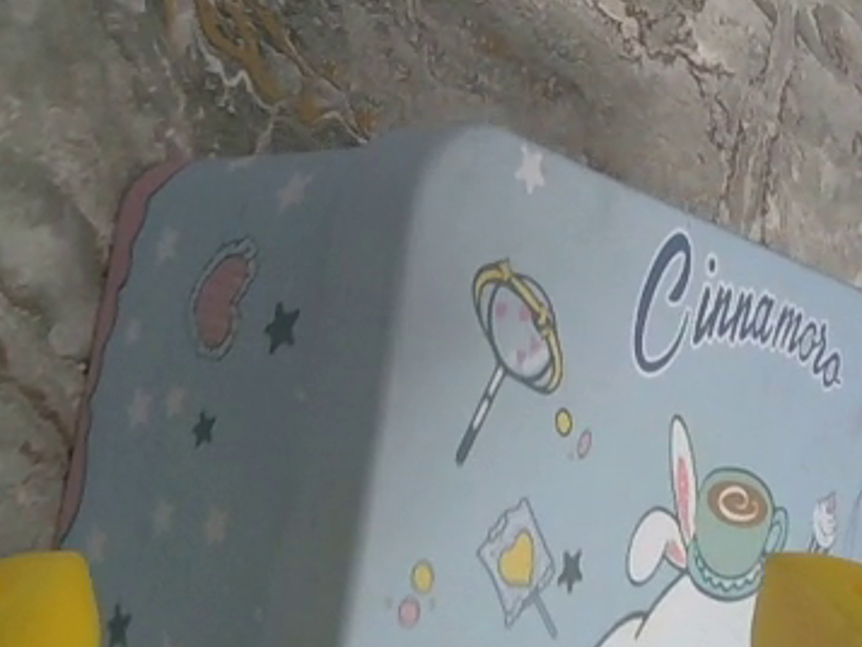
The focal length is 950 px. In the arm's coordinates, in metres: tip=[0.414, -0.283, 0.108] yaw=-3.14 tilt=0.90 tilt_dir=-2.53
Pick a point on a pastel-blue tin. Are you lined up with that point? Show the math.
Pastel-blue tin: at (423, 394)
Where the gripper would land if lowered vertically: (295, 562)
Gap right in the image ≈ 0.012 m
Gap up in the image ≈ 0.019 m
Image right, in the arm's axes = (cos(yaw), sin(yaw)) = (cos(-3.14), sin(-3.14)) = (-1.000, -0.002)
Image up, in the arm's axes = (-sin(yaw), cos(yaw)) = (0.002, -1.000)
Move = gap right * image right + gap up * image up = 0.012 * (-1.000, -0.002) + 0.019 * (0.002, -1.000) = (-0.012, -0.019) m
Target = tip + move = (0.414, -0.283) + (-0.012, -0.019) = (0.402, -0.302) m
Distance to move = sqrt((-0.012)^2 + (-0.019)^2) = 0.022 m
Lined up (within 0.02 m)? 0.022 >= 0.02, so no
